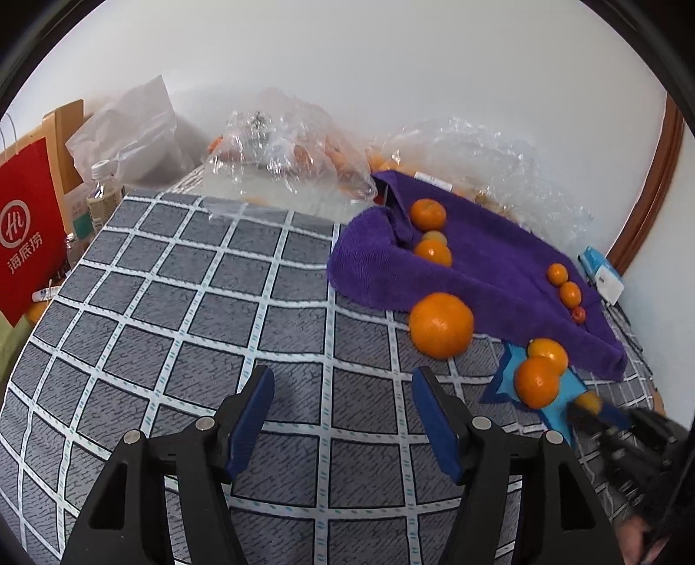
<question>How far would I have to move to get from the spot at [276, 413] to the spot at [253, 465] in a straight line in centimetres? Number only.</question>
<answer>2.8</answer>
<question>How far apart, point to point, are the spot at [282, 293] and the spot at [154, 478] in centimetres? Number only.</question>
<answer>13.4</answer>
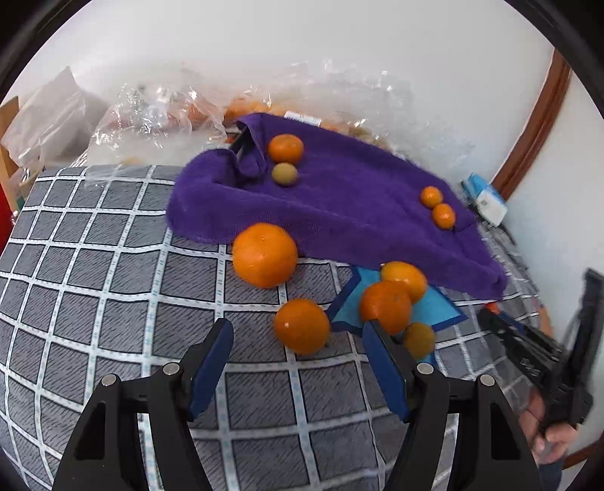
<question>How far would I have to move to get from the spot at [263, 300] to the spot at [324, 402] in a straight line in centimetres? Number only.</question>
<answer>7.5</answer>
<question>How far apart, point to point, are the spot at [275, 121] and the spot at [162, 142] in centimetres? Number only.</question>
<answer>15.4</answer>
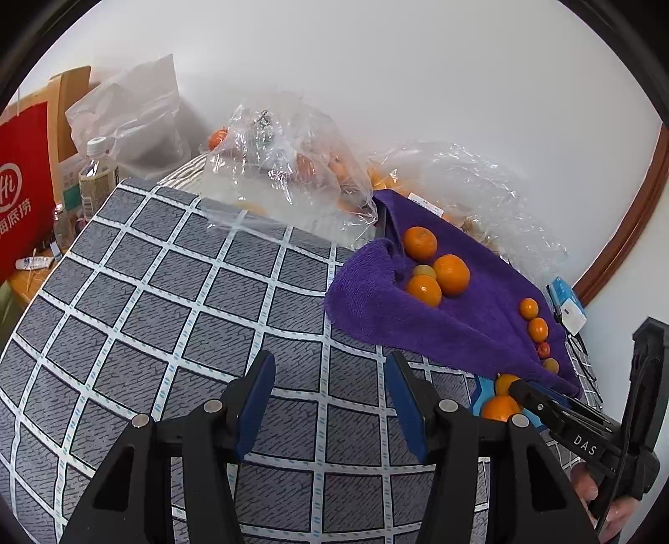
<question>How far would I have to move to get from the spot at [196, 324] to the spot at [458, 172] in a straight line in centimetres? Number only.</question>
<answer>42.0</answer>
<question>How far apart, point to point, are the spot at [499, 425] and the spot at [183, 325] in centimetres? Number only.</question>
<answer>16.0</answer>
